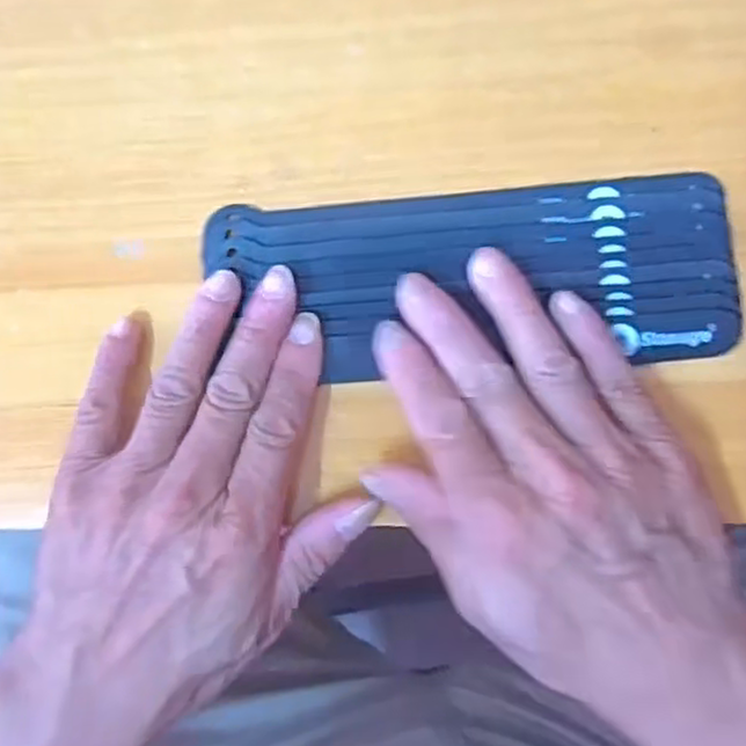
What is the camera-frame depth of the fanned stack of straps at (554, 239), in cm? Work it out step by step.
Opposite edges: (201, 272), (733, 235)
True size parallel to the image plane ≈ 21.0 cm
Size in the image = √((733 − 201)² + (272 − 235)²) = 533 px
Focal length ≈ 800 px
Distance from the camera = focal length × true size ÷ size in the image = 800 × 21.0 ÷ 533 = 31.5 cm
